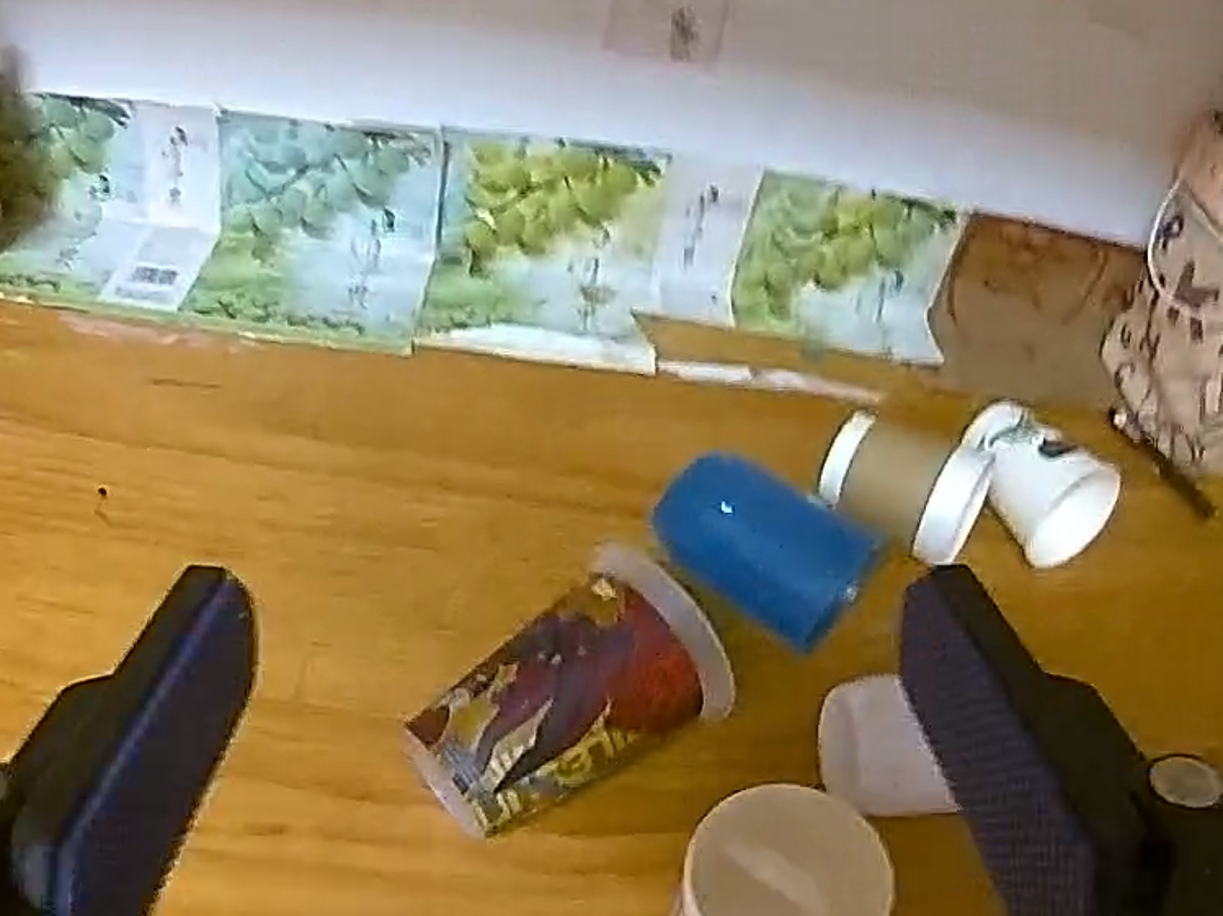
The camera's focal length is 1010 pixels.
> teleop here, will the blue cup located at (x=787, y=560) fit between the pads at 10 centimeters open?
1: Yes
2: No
1: Yes
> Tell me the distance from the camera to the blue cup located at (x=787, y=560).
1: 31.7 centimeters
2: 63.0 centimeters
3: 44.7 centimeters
3: 44.7 centimeters
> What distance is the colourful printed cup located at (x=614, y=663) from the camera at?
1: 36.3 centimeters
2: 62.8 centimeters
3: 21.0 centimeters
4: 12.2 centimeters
1: 36.3 centimeters
